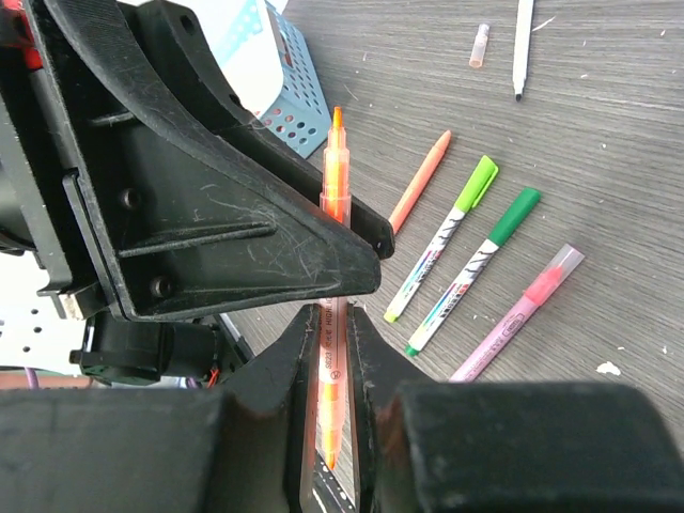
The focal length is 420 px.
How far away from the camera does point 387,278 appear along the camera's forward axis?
0.347 metres

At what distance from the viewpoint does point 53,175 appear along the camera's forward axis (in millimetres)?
125

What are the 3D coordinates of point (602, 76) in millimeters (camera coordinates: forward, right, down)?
(261, 167, -116)

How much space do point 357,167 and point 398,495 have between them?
38.1 centimetres

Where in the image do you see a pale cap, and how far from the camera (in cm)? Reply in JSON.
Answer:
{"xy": [481, 45], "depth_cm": 33.0}

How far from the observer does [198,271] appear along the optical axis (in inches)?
5.40

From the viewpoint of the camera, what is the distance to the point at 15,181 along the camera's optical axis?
0.402ft

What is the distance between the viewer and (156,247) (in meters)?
0.126

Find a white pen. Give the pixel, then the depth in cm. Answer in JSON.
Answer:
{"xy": [522, 43], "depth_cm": 30.1}

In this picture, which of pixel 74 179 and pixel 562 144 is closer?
pixel 74 179

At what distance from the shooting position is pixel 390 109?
15.44 inches

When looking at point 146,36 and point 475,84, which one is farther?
point 475,84

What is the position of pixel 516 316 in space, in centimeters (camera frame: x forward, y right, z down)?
(25.3, 10.9, 3.4)

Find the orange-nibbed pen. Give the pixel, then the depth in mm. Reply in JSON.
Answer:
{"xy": [335, 160], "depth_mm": 131}

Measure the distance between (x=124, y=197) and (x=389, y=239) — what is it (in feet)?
0.280

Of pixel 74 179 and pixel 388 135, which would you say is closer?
pixel 74 179

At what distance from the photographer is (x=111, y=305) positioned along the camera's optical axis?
0.441ft

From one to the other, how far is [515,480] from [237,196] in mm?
109

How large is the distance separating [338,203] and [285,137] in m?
0.325

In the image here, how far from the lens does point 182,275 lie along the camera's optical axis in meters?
0.139
